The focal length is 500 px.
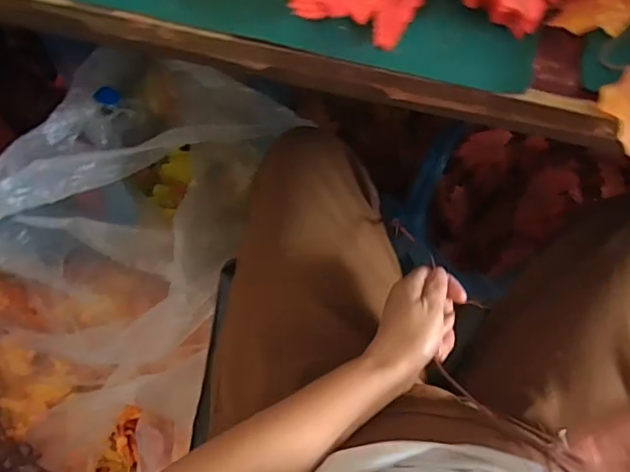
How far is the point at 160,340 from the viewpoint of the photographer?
2.194 ft

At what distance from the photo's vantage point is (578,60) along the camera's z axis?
313mm

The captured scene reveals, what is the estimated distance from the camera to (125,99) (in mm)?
691

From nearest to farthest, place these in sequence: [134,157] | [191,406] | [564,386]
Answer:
[564,386] → [191,406] → [134,157]

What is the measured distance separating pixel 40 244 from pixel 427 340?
0.509 m

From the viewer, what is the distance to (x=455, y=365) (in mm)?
541

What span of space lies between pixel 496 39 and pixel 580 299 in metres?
0.282

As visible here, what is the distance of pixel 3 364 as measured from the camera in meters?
0.774

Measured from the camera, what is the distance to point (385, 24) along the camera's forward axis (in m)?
0.326

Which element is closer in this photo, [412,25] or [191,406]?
[412,25]

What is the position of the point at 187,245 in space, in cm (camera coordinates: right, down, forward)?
(-16.0, 1.3, 67.8)

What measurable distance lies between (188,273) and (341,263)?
0.845 feet

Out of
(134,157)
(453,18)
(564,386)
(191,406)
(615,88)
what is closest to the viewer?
(615,88)

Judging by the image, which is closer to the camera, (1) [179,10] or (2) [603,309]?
(1) [179,10]

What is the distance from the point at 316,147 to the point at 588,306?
1.067 ft

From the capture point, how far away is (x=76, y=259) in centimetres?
68.1

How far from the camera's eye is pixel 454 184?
0.759 m

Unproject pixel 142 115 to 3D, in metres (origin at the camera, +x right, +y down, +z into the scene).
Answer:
(-0.224, -0.159, 0.712)

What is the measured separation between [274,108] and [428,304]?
1.396 ft

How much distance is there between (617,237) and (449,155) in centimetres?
27.9

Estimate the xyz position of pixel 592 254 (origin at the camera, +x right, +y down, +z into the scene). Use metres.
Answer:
(0.289, 0.019, 0.492)

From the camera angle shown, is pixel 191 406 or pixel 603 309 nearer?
pixel 603 309

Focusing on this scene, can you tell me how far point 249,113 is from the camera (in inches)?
28.79
